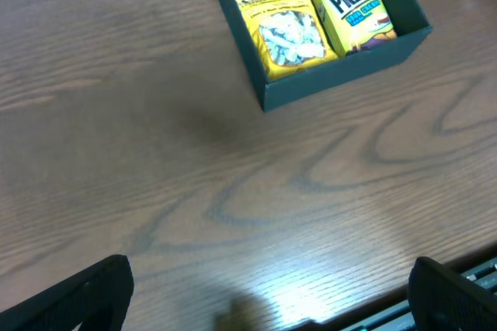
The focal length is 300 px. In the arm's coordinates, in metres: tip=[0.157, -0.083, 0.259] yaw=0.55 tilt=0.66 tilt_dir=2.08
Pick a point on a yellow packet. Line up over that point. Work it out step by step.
Yellow packet: at (280, 17)
Where the gripper would land: (258, 239)
Offset right in the image ≈ 0.022 m
Offset up in the image ≈ 0.269 m
Image right, in the arm's axes = (cos(yaw), sin(yaw)) = (cos(0.55), sin(0.55)) = (0.853, 0.523)
Image up, in the arm's axes = (-sin(yaw), cos(yaw)) = (-0.523, 0.853)
Move = offset right × image right + offset up × image up = 0.022 × (0.853, 0.523) + 0.269 × (-0.523, 0.853) = (-0.122, 0.241) m
New position = tip + move = (0.157, -0.083) + (-0.122, 0.241) = (0.035, 0.158) m
Length of the move = √((-0.122)² + 0.241²) = 0.270 m
Lined up to begin with (within 0.02 m)? 0.270 ≥ 0.02, so no
